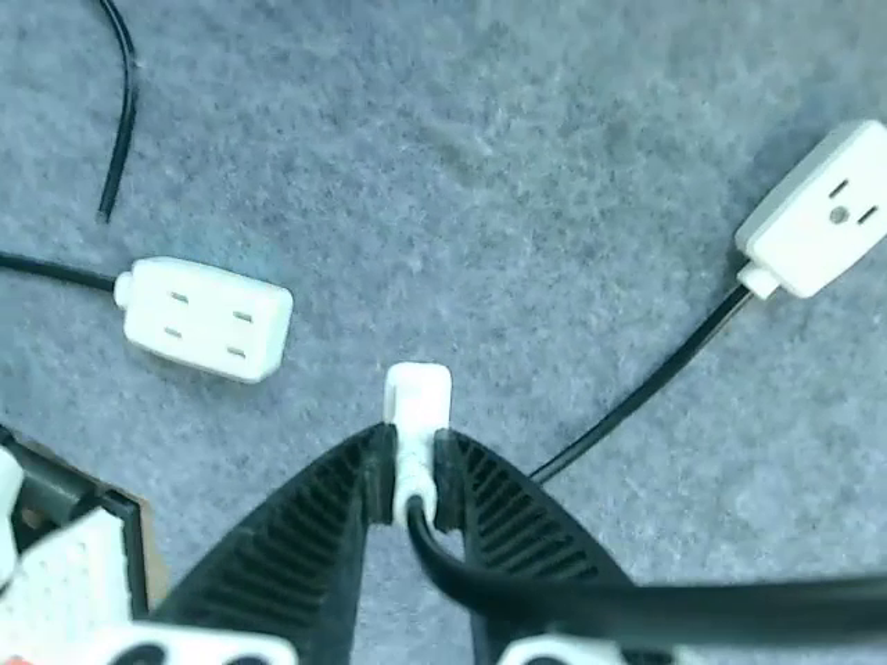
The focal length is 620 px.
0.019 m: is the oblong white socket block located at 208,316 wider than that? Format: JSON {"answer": true}
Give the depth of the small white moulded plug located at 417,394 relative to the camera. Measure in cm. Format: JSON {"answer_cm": 14.0}
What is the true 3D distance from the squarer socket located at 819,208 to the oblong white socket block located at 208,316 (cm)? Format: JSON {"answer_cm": 19.0}
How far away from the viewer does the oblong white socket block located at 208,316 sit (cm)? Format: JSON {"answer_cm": 20.1}
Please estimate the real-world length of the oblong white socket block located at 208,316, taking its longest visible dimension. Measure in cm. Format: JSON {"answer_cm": 5.9}
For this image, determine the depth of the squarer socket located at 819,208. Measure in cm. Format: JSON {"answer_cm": 18.5}
